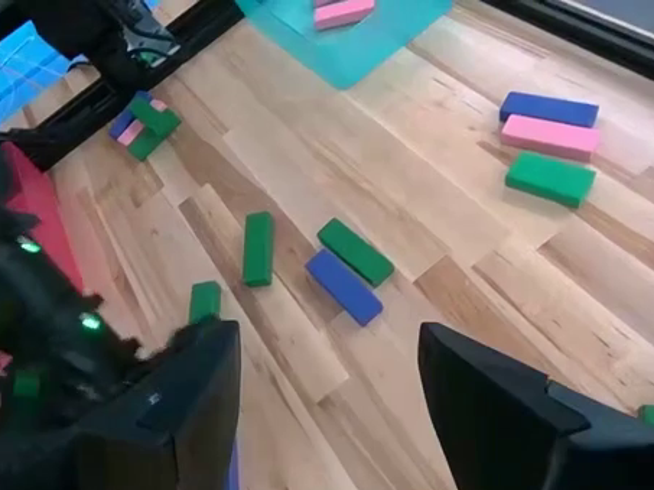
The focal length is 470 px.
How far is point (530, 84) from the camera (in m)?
0.444
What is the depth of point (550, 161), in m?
0.387
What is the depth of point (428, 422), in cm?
34.2
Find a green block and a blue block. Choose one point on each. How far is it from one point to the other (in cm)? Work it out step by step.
Green block: pixel (555, 179), depth ≈ 37.8 cm
Blue block: pixel (334, 275), depth ≈ 40.7 cm
Gap in the image plane ≈ 19.4 cm
Depth gap = 40.7 - 37.8 = 2.9 cm
Distance = sqrt(gap in the image plane^2 + depth gap^2) = sqrt(19.4^2 + 2.9^2) = 19.6 cm
